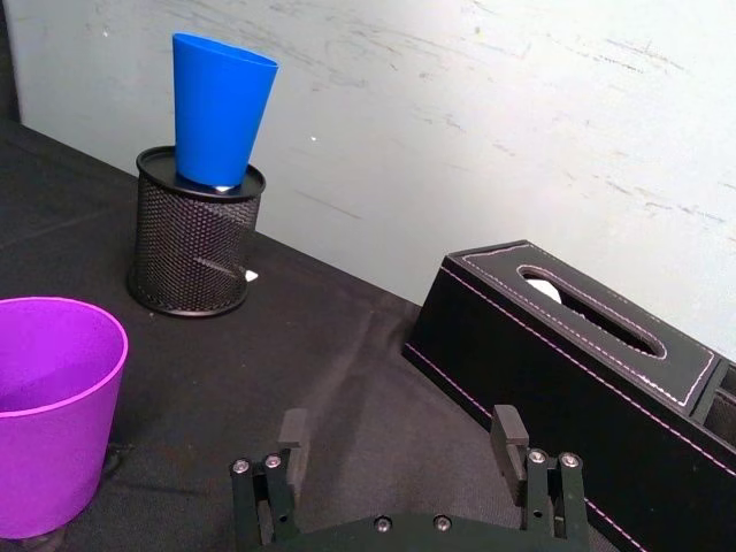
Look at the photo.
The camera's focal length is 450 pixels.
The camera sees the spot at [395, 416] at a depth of 30 cm.
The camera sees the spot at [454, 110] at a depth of 61 cm.
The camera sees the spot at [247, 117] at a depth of 28 cm.
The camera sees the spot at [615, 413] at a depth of 26 cm.
